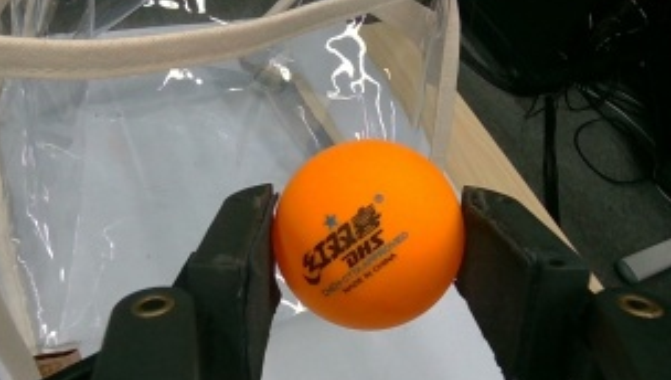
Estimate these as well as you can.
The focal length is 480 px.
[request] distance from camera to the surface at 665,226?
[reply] ~144.6 cm
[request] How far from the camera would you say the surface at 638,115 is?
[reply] ~169.7 cm
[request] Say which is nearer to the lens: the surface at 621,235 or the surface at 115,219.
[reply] the surface at 115,219
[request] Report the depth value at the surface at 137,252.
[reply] ~30.9 cm
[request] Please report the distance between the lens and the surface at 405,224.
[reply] ~8.4 cm
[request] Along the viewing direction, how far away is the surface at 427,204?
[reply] ~8.6 cm
